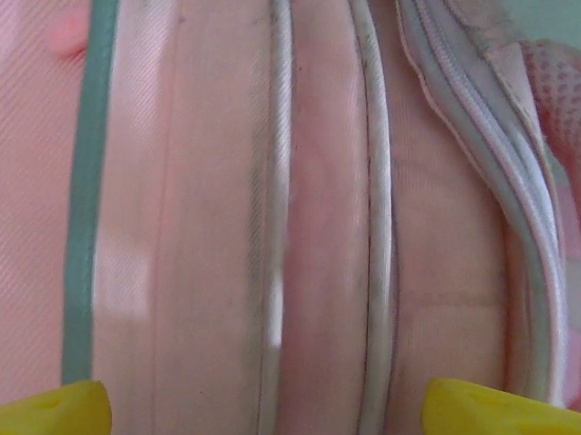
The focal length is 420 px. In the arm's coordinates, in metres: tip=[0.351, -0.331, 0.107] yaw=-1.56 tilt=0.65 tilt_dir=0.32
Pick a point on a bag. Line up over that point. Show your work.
Bag: at (265, 214)
Where the gripper would land: (272, 395)
Gap right in the image ≈ 0.000 m
Gap up in the image ≈ 0.043 m
Image right, in the arm's axes = (cos(yaw), sin(yaw)) = (cos(-1.56), sin(-1.56)) = (0.011, -1.000)
Image up, in the arm's axes = (-sin(yaw), cos(yaw)) = (1.000, 0.011)
Move = gap right × image right + gap up × image up = 0.000 × (0.011, -1.000) + 0.043 × (1.000, 0.011) = (0.043, 0.000) m
Goal = tip + move = (0.351, -0.331) + (0.043, 0.000) = (0.394, -0.331) m
Length of the move = √(0.043² + 0.000²) = 0.043 m
Lined up before the move (within 0.02 m)? 0.043 ≥ 0.02, so no
